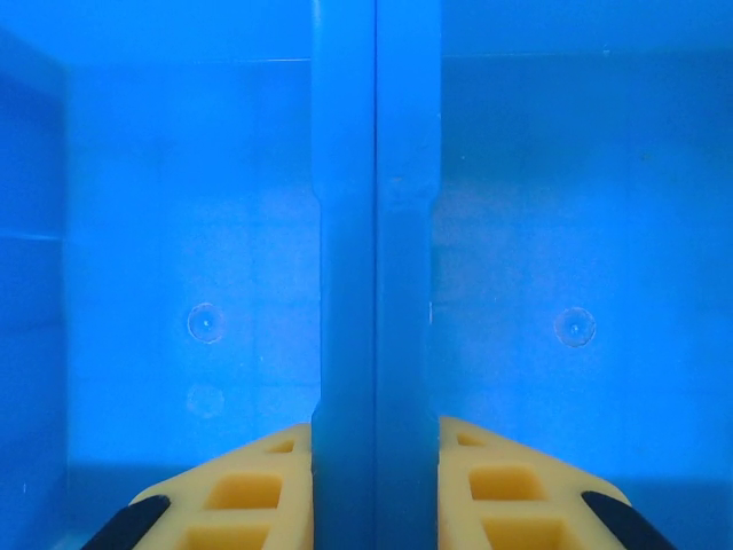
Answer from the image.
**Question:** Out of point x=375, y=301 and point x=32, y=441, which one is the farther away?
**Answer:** Point x=32, y=441

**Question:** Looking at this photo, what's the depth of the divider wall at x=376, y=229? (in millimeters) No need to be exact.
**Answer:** 68mm

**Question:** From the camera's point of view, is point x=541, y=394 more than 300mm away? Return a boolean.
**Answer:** False

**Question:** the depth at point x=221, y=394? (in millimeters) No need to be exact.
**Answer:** 190mm

